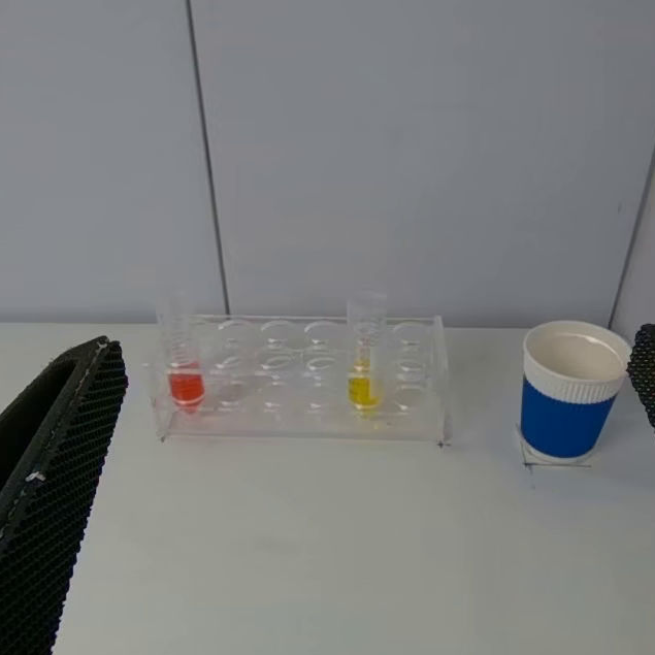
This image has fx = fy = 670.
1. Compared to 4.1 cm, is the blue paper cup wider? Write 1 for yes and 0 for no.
1
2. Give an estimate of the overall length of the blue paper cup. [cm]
10.7
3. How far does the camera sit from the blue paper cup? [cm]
50.6
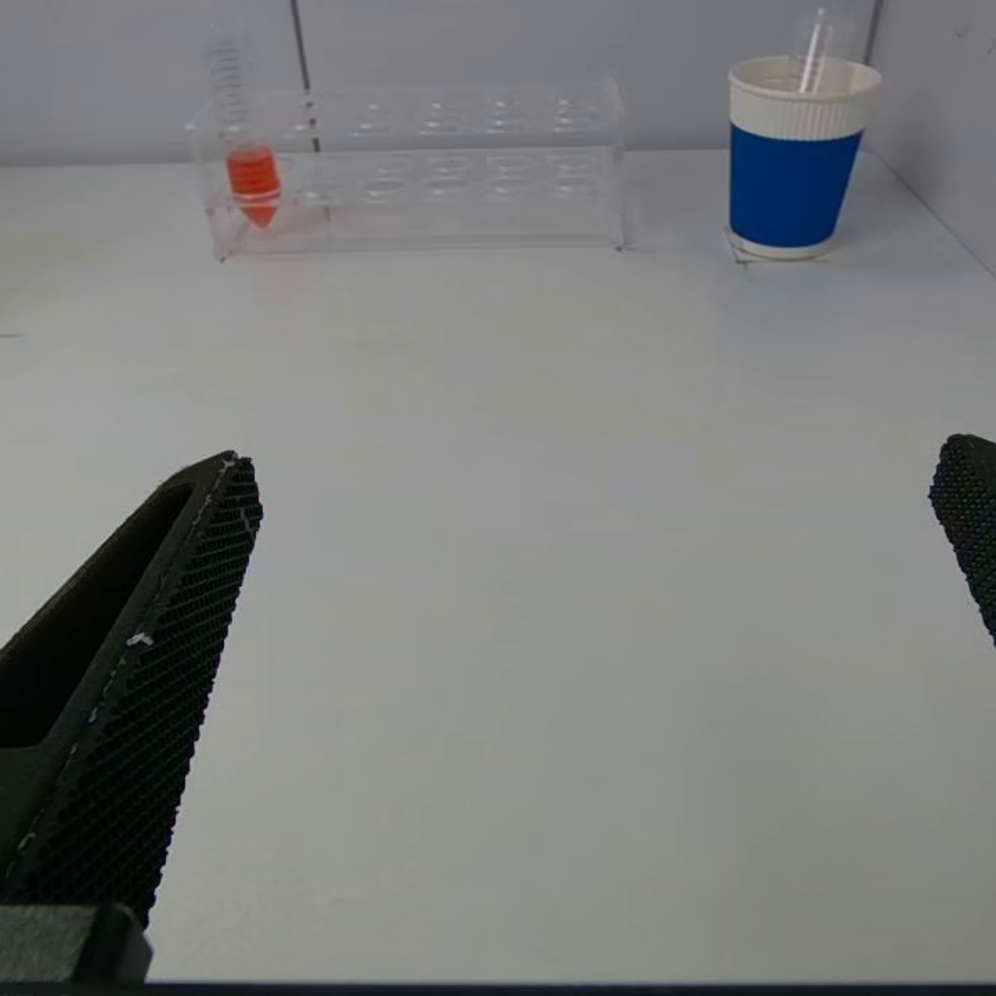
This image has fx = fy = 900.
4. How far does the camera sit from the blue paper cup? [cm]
45.0
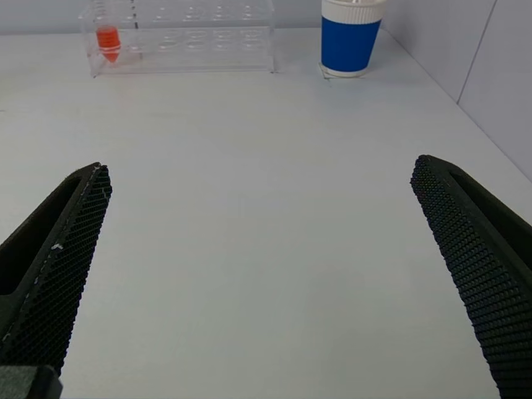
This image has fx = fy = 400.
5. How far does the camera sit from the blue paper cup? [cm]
45.0
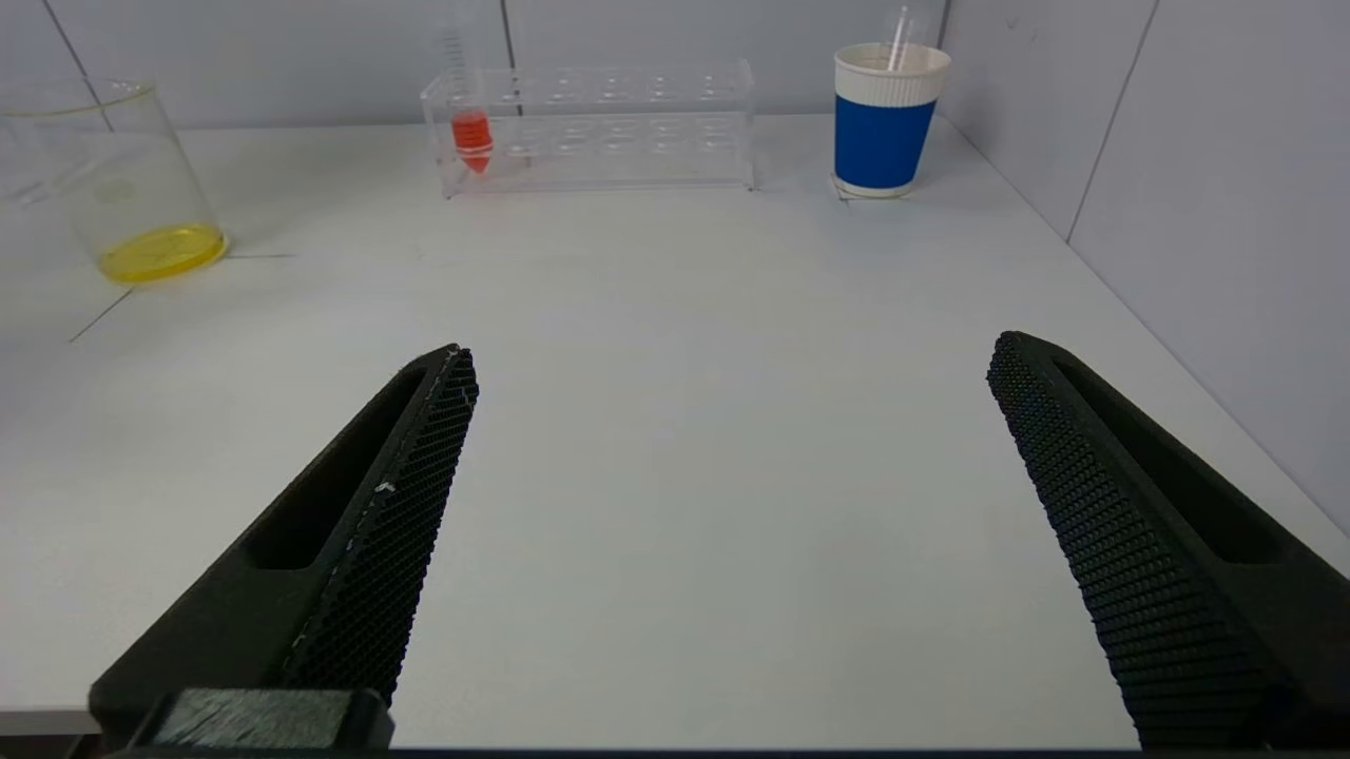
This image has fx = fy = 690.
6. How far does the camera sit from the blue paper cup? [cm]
45.0
